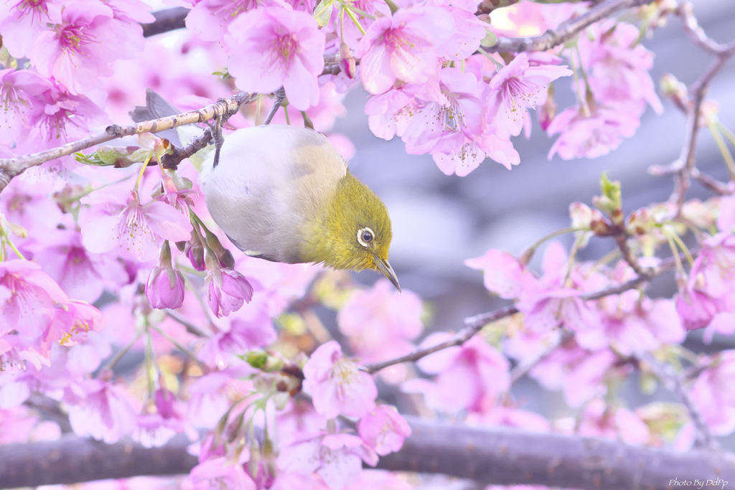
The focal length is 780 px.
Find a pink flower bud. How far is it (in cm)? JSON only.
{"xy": [225, 287], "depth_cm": 19.9}
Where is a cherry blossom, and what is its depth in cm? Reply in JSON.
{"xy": [131, 224], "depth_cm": 19.6}
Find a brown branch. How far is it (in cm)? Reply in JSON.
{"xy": [509, 311], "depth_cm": 25.3}
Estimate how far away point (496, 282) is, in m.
0.265
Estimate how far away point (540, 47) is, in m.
0.227
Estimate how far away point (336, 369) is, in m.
0.234
